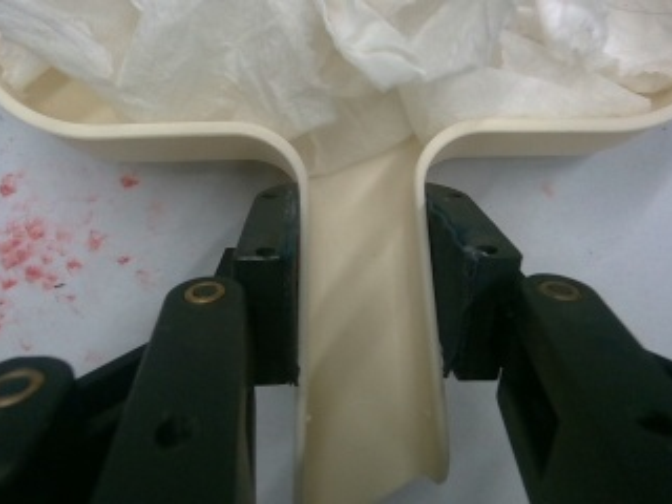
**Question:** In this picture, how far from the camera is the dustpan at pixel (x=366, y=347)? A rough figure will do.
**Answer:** 0.10 m.

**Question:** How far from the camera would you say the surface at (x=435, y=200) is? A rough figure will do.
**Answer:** 0.09 m.

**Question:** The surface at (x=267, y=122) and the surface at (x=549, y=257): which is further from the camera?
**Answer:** The surface at (x=549, y=257).

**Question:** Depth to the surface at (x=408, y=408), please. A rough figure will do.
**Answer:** 0.09 m.

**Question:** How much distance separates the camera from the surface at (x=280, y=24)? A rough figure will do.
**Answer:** 0.09 m.

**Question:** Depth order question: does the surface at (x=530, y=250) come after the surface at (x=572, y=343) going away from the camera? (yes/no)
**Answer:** Yes.

